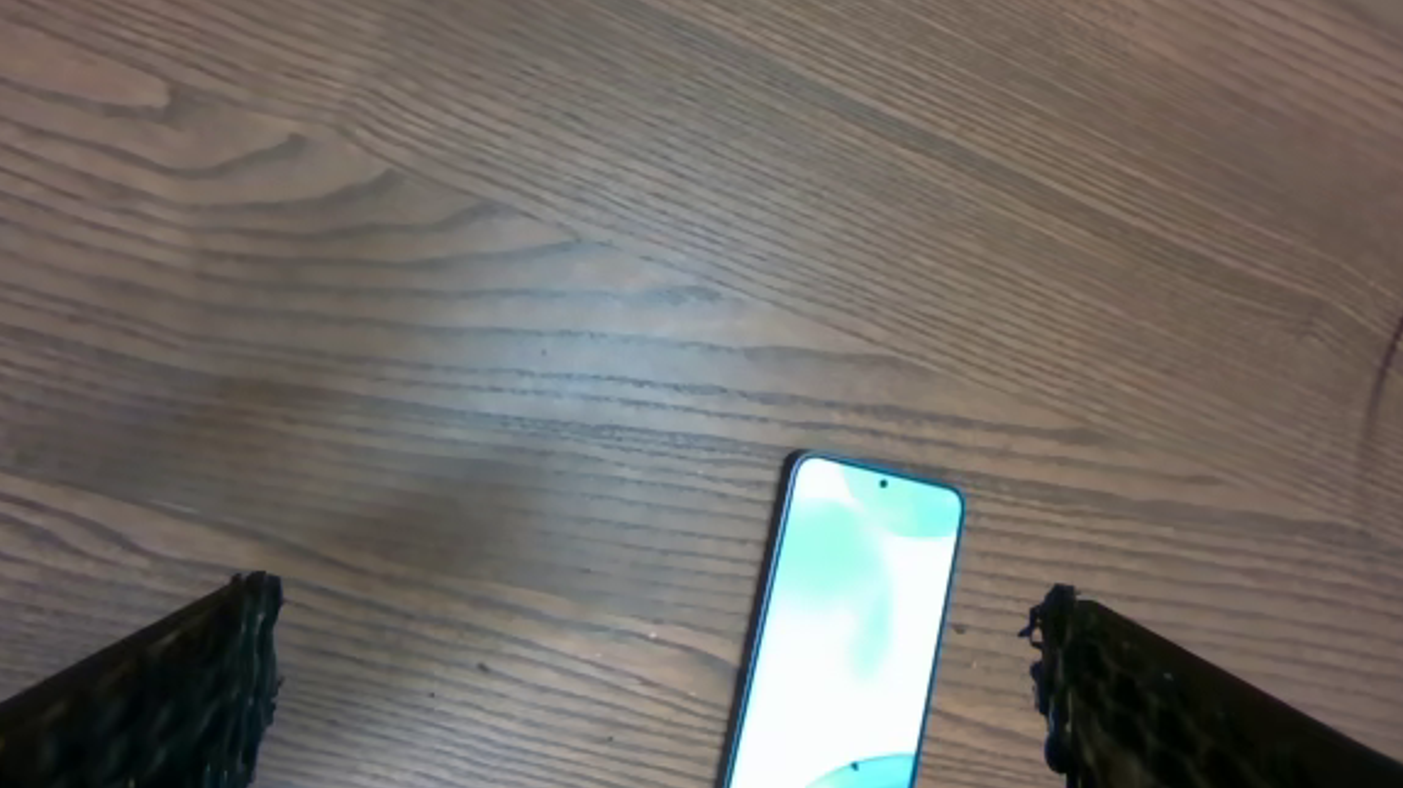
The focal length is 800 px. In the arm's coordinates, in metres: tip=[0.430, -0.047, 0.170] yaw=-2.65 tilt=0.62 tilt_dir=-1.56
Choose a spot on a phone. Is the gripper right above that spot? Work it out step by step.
Phone: pixel (828, 725)
Where the gripper would land: (498, 493)
Offset right in the image ≈ 0.119 m
Offset up in the image ≈ -0.084 m
Image right, in the arm's axes = (cos(yaw), sin(yaw)) = (cos(-2.65), sin(-2.65)) = (-0.882, -0.472)
Image up, in the arm's axes = (-sin(yaw), cos(yaw)) = (0.472, -0.882)
Move = offset right × image right + offset up × image up = 0.119 × (-0.882, -0.472) + (-0.084) × (0.472, -0.882) = (-0.145, 0.018) m
New position = tip + move = (0.430, -0.047) + (-0.145, 0.018) = (0.285, -0.029) m
Distance to move = √((-0.145)² + 0.018²) = 0.146 m
Lined up (within 0.02 m)? 0.146 ≥ 0.02, so no
